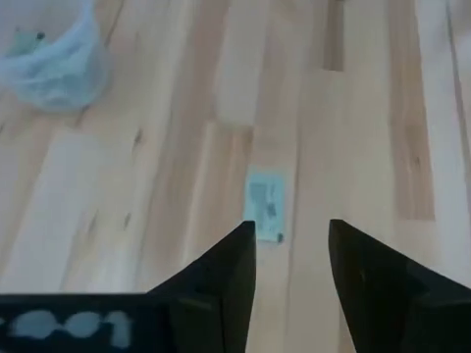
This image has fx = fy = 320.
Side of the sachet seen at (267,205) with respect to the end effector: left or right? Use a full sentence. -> Horizontally, the sachet seen at (267,205) is offset from the gripper to the left.
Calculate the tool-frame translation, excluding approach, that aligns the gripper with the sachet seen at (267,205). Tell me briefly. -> You'd move 1 centimetre to the left and 6 centimetres down.
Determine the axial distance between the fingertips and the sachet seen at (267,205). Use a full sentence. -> The along-axis distance from the fingertips to the sachet seen at (267,205) works out to 16 centimetres.
